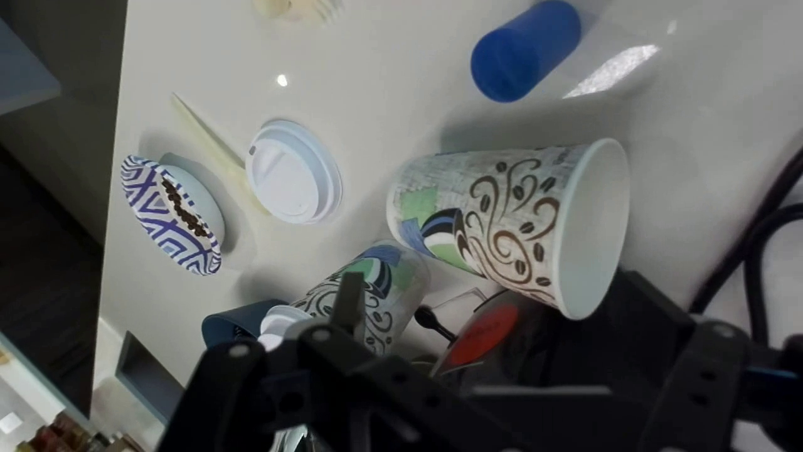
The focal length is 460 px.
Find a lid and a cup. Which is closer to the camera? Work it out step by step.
Lid: pixel (291, 168), depth: about 36.8 cm
Cup: pixel (514, 212), depth: about 20.7 cm
Compare the depths: 20.7 < 36.8
Answer: cup
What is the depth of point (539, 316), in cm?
24.3
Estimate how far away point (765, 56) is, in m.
0.194
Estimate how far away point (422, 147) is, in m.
0.314
